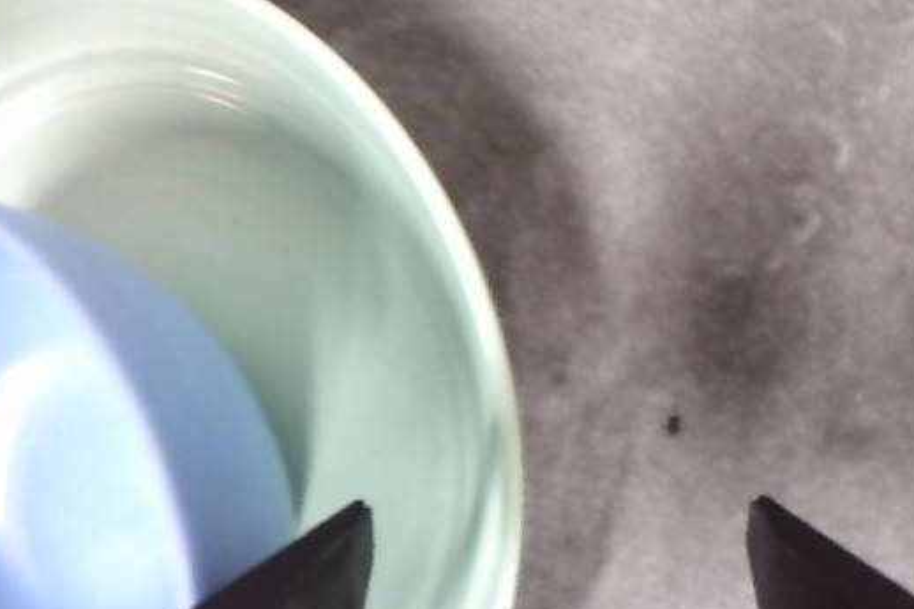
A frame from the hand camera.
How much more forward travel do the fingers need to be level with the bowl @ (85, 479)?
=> 5.2 cm
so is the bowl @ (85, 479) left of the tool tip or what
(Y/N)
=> Y
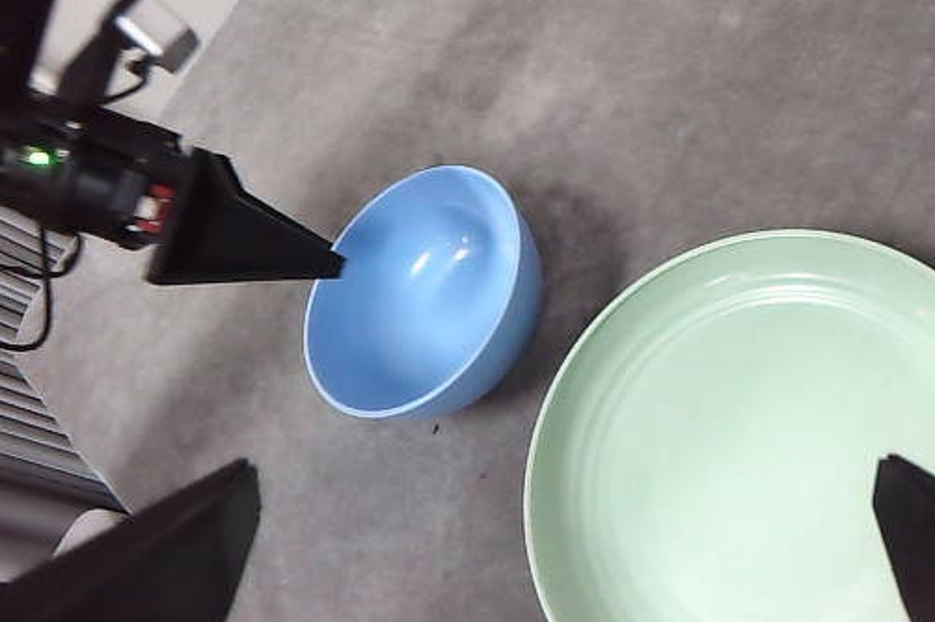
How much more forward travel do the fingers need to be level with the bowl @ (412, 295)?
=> 33.5 cm
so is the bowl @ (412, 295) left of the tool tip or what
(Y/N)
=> Y
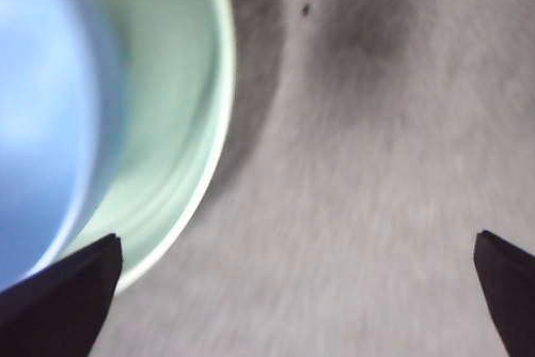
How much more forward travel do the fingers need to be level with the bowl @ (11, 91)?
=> 9.7 cm
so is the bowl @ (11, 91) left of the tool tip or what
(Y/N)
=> Y
